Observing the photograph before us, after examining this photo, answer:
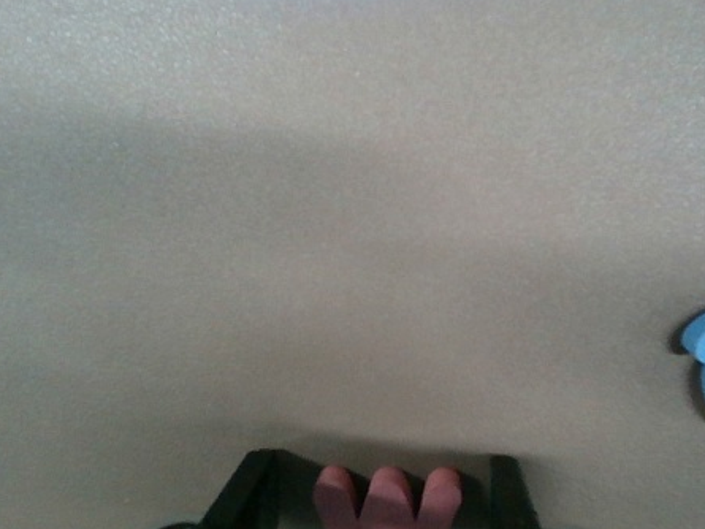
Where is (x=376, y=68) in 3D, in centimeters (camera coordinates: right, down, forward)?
(0.5, -4.3, 13.6)

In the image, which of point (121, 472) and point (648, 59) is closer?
point (648, 59)

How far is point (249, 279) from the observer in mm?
149

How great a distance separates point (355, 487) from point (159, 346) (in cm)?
6.0

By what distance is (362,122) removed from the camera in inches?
5.46

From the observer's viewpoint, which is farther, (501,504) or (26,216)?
(26,216)

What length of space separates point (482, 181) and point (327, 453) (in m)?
0.077

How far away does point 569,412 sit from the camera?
0.144 m

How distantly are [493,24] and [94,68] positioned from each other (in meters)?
0.090

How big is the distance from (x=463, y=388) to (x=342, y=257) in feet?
0.141

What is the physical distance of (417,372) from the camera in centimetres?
14.7

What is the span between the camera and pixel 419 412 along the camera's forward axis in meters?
0.149

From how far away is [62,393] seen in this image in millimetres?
160

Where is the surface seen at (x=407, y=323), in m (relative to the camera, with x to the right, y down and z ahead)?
(0.013, 0.014, 0.145)

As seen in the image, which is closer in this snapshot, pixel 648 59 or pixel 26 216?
pixel 648 59

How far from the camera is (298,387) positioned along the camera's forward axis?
15.2 cm

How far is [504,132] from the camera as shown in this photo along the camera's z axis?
5.31 inches

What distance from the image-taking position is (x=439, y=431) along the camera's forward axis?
0.149 meters

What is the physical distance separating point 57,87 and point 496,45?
0.326 feet

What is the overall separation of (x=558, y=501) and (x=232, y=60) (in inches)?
5.15

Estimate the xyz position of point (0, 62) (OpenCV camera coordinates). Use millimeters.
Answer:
(-79, -46, 148)
